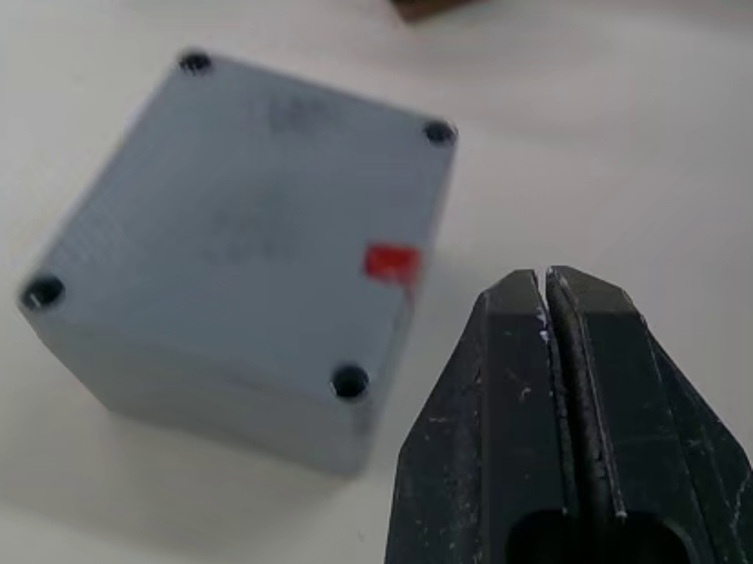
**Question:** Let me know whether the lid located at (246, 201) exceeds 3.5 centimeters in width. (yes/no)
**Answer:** Yes.

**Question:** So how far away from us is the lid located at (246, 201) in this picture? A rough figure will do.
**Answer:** It's about 0.15 meters away.

